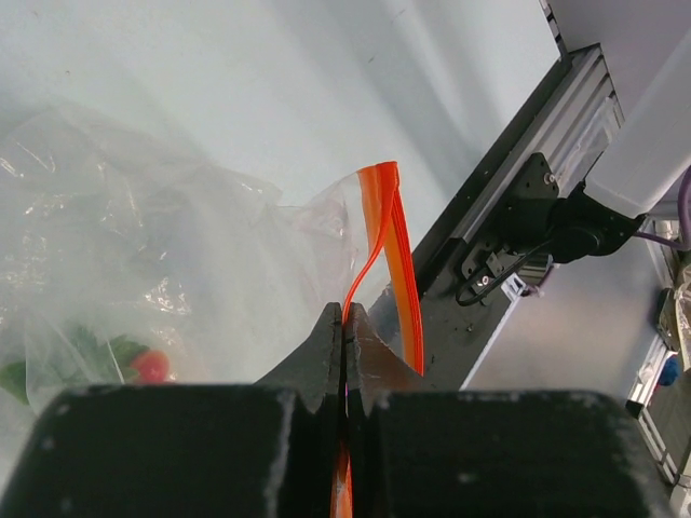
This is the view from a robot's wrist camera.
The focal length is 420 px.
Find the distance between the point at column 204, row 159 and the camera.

11.9 inches

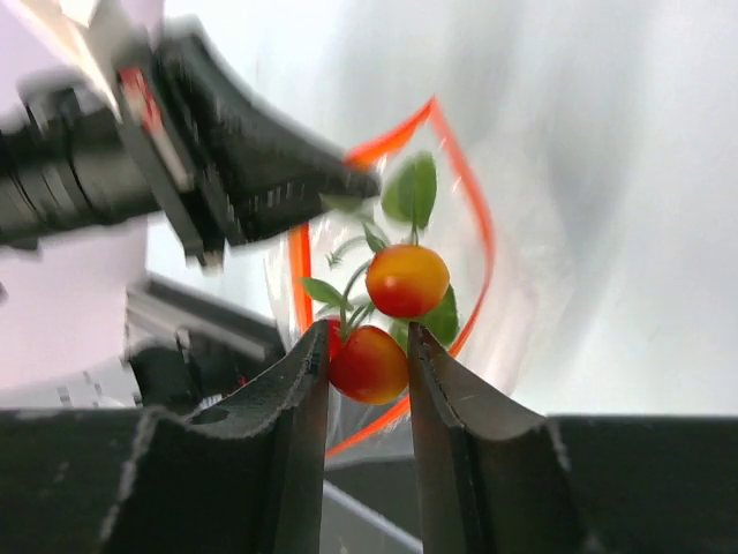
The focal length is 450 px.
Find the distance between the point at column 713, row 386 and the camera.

12.2 inches

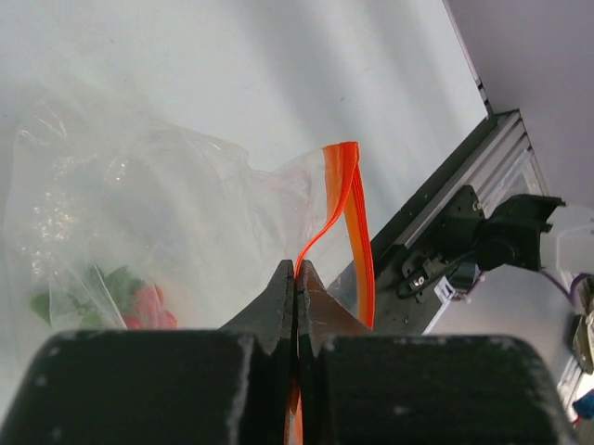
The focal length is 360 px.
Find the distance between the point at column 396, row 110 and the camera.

19.2 inches

